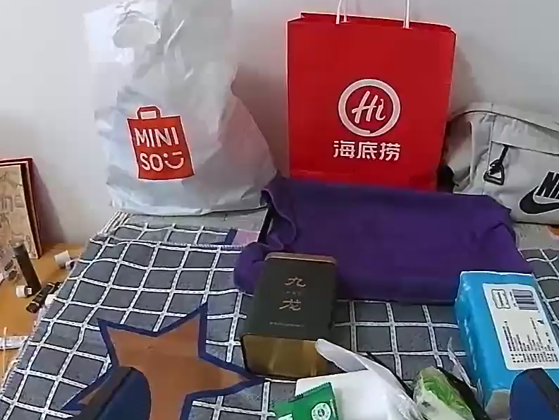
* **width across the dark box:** 77mm
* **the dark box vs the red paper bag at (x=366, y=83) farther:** The red paper bag
